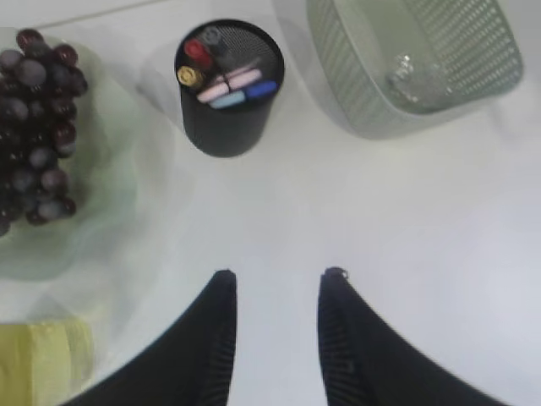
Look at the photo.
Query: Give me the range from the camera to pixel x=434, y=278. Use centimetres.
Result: approximately 40 cm
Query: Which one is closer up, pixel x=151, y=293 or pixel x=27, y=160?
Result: pixel x=27, y=160
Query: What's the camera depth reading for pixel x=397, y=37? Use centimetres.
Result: approximately 47 cm
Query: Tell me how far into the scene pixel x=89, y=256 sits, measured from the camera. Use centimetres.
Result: approximately 36 cm
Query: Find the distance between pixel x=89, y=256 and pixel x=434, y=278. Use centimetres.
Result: approximately 32 cm
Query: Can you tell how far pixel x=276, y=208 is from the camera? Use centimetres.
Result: approximately 40 cm
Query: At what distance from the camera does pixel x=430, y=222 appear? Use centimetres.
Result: approximately 42 cm
